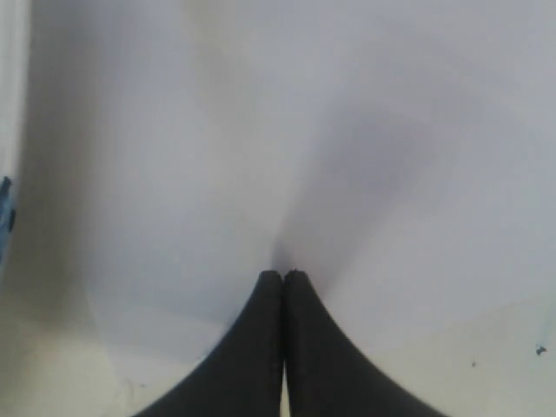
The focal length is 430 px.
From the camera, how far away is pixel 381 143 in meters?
0.126

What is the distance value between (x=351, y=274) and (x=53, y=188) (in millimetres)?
86

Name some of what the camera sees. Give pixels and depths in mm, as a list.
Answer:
- paper (216, 129): 120 mm

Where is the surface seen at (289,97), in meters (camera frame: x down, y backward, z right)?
(-0.026, -0.122, 0.004)

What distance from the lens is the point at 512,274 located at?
0.134 metres

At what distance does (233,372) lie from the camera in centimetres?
7.1

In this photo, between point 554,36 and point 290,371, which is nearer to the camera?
point 290,371

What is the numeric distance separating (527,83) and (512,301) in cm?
6.7

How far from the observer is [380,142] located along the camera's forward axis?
0.414 feet

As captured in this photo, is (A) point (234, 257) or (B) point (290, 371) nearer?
(B) point (290, 371)

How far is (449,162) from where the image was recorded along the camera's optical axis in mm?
129

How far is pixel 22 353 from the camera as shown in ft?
0.377

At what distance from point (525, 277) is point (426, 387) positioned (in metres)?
0.046

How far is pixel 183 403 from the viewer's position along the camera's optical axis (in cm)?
6.1

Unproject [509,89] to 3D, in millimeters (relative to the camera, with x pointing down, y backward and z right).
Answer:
(-31, -131, 71)

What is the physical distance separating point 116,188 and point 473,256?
0.107 m

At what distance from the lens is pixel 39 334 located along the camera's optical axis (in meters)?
0.116

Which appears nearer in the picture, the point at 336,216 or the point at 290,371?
the point at 290,371
